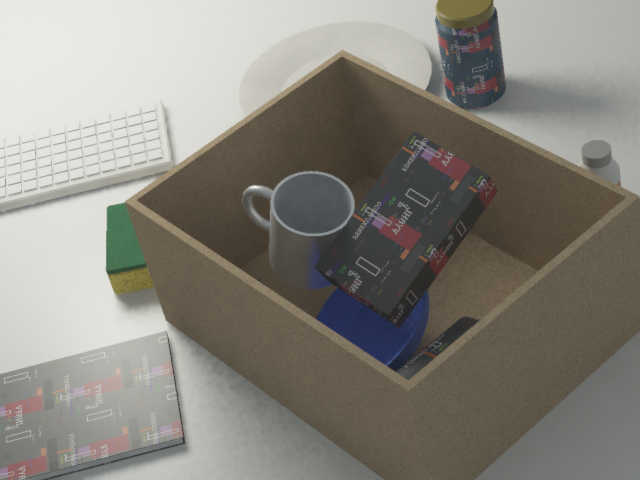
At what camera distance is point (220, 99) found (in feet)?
6.313

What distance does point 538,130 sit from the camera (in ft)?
5.816

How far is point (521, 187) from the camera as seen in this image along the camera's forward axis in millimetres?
1536

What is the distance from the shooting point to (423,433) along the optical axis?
1332 millimetres

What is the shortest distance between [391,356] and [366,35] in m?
0.565

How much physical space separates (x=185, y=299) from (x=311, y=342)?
22.5 cm

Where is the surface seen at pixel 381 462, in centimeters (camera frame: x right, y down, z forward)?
(5.6, 20.4, 142.3)

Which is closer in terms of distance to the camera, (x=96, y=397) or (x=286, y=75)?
(x=96, y=397)

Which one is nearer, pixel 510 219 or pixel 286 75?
pixel 510 219

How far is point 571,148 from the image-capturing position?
1739mm

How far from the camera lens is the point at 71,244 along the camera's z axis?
1770 millimetres

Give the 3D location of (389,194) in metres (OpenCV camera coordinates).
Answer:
(0.067, -0.044, 1.490)

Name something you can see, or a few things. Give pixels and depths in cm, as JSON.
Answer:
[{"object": "mug", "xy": [305, 213], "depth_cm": 157.8}, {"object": "jar", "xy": [470, 52], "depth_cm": 176.0}]

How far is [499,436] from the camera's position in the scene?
4.664 feet

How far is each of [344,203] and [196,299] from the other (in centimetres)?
17.5

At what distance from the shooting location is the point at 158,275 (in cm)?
158.7

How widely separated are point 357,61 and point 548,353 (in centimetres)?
40.4

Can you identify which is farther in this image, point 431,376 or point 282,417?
point 282,417
